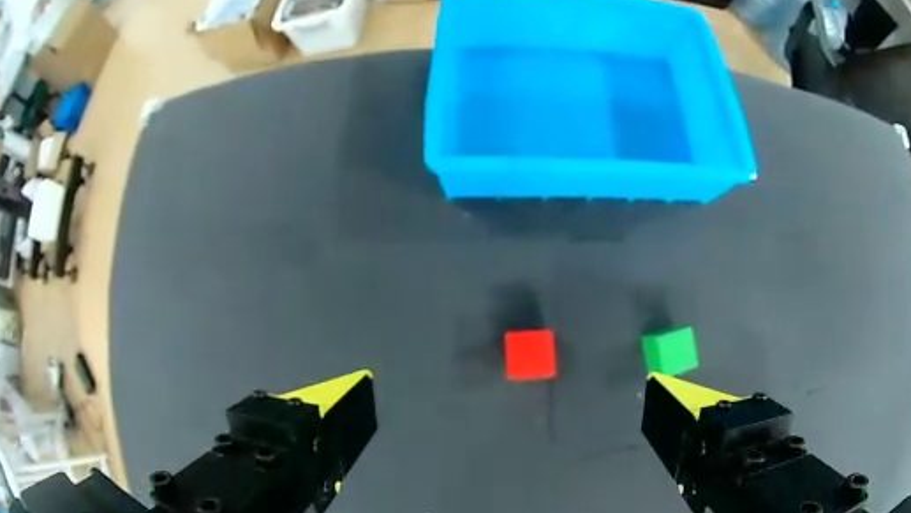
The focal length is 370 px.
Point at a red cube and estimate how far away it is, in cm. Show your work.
Pixel: (529, 355)
Edge pixels: (502, 356), (555, 353)
Size in pixels = √((555 − 502)² + (356 − 353)²) = 53 px
Real size ≈ 3.4 cm
Depth = focal length × real size / size in pixels = 370 × 3.4 / 53 = 23.7 cm
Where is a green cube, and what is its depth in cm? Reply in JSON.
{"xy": [670, 349], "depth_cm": 23.3}
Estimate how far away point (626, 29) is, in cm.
28.3
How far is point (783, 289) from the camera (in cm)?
27.6
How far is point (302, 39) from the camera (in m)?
1.05
